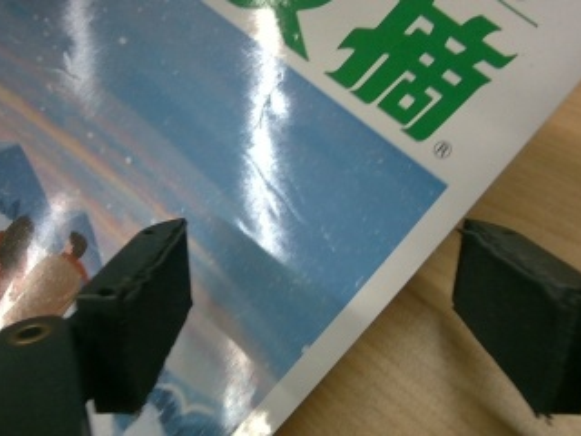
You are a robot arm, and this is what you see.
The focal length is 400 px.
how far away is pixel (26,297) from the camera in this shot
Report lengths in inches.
4.3 inches
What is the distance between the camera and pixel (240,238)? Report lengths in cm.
10.6 centimeters
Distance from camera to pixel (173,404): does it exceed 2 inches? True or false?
true
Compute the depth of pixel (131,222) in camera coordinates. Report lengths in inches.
4.5 inches
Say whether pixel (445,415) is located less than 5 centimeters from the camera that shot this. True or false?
false
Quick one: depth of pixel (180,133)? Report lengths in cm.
12.1 centimeters
